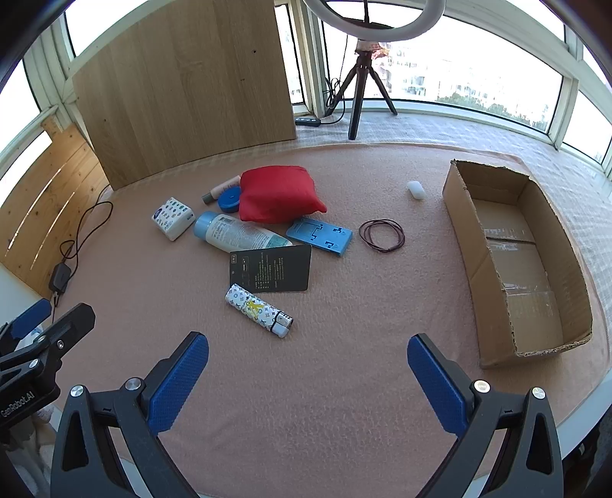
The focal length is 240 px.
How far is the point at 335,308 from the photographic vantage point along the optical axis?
235mm

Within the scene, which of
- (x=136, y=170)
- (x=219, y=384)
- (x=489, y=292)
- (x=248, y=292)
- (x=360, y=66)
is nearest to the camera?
(x=489, y=292)

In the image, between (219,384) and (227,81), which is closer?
(219,384)

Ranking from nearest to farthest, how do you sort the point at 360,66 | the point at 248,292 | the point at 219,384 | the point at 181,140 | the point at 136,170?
the point at 219,384
the point at 248,292
the point at 360,66
the point at 181,140
the point at 136,170

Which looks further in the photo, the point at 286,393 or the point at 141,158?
the point at 141,158

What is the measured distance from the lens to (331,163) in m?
0.366

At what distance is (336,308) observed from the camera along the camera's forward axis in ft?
0.770

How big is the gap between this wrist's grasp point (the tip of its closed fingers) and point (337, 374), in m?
0.099

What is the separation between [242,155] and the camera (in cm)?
42.7

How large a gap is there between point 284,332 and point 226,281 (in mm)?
100

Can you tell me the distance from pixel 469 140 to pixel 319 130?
353 millimetres

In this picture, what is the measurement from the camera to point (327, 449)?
0.162m

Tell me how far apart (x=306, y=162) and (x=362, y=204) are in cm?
13.7

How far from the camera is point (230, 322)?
241mm

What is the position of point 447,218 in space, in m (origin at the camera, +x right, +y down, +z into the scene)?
(0.191, -0.064, 0.276)

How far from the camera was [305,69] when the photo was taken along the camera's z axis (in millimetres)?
387

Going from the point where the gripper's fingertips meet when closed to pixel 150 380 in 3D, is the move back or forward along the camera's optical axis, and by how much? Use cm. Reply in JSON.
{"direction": "back", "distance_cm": 6.6}

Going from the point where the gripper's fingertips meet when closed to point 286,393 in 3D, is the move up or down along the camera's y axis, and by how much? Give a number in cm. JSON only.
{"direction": "down", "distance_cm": 8.2}

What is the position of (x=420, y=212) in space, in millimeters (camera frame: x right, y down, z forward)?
(152, -71, 287)

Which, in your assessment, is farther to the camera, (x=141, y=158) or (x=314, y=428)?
(x=141, y=158)

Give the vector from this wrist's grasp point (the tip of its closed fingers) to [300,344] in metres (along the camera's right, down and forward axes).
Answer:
(-0.007, 0.040, 0.090)

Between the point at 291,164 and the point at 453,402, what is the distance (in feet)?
1.292

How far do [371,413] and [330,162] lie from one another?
360 mm

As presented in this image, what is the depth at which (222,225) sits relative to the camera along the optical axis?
0.280 metres

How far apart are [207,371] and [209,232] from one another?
0.169m

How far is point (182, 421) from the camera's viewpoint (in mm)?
183

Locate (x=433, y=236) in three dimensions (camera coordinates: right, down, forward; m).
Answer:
(0.158, -0.037, 0.264)
